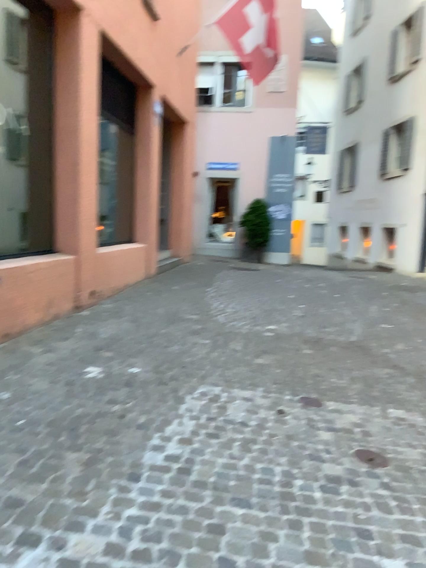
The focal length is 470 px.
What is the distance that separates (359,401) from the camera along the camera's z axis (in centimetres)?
367

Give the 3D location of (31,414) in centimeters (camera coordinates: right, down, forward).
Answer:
(-108, 82, 282)

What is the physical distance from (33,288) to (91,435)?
236cm

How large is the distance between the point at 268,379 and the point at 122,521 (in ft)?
7.07

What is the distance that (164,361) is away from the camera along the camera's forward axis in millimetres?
4086

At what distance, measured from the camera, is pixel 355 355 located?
4891 mm

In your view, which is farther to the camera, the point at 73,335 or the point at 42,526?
the point at 73,335

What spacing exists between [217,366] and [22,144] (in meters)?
2.90

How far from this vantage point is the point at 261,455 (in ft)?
8.77

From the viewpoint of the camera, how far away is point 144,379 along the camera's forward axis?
3.61 m

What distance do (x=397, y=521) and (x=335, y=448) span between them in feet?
2.19

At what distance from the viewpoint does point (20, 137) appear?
15.2 ft

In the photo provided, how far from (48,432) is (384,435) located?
2122 millimetres

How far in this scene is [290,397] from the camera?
11.8 ft

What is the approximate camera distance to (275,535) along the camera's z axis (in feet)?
6.56

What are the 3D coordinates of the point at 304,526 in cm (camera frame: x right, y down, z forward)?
(41, 110, 208)

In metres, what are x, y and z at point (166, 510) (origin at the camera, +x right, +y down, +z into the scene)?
(-0.20, 1.02, 2.07)

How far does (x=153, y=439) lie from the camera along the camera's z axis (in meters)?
2.69

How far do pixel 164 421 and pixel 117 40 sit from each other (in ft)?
6.96
